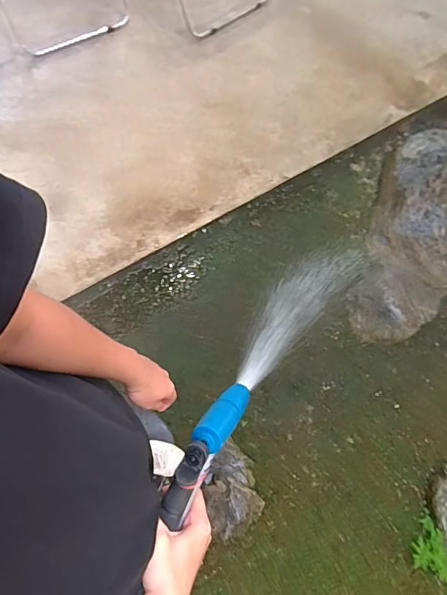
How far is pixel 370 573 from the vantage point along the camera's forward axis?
0.978m

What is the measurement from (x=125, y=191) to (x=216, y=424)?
3.907 ft

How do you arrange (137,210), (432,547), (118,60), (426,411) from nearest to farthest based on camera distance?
(432,547) < (426,411) < (137,210) < (118,60)

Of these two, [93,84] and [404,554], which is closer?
[404,554]

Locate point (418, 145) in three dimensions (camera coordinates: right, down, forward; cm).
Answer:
(63.7, -48.9, 145.4)

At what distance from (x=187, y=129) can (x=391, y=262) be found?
0.816 meters

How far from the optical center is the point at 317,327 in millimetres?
1309

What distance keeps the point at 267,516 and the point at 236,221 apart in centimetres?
90.2

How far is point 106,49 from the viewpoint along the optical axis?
159.1 cm

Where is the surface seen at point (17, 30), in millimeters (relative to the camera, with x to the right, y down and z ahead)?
(-722, -924, 1559)

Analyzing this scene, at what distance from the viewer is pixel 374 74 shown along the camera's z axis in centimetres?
161.1

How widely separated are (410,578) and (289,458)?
0.396 metres

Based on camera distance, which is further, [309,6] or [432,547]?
[309,6]

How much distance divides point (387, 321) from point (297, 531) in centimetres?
64.5

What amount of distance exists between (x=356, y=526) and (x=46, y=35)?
6.059ft

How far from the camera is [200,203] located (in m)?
1.419

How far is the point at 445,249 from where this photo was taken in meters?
1.294

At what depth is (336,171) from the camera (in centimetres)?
151.8

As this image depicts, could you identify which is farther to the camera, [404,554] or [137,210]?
[137,210]

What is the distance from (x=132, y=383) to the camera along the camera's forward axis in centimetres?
50.1

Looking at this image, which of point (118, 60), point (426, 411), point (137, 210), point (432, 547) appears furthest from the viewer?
point (118, 60)

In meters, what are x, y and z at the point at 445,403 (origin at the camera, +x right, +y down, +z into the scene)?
(0.646, 0.310, 1.218)

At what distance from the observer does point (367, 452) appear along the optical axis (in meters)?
1.150
